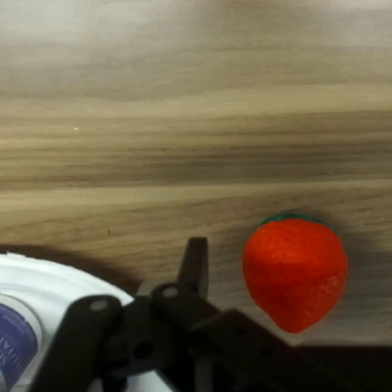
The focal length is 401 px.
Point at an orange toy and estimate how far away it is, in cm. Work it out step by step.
Position in the image: (294, 268)
Edges: (256, 228), (333, 307)
Size in pixels = √((333 − 256)² + (307 − 228)²) = 110 px
Actual size ≈ 4.5 cm
Distance from the camera = focal length × actual size / size in pixels = 401 × 4.5 / 110 = 16.4 cm
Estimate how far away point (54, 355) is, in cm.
8.9
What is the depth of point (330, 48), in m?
0.17
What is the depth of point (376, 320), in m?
0.21
